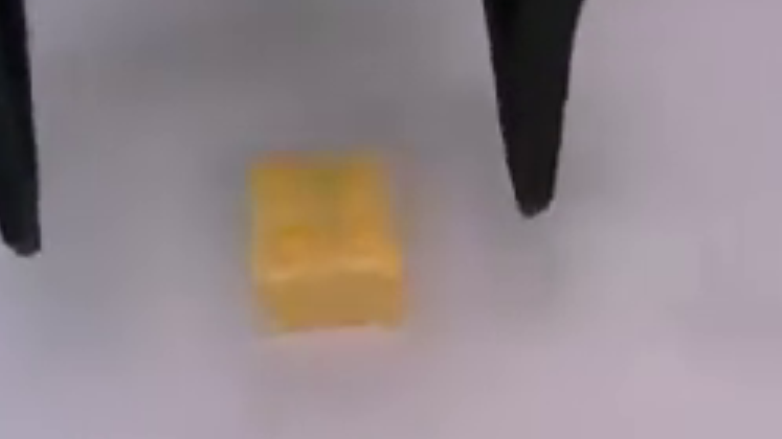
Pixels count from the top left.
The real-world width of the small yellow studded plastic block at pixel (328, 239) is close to 3 cm.
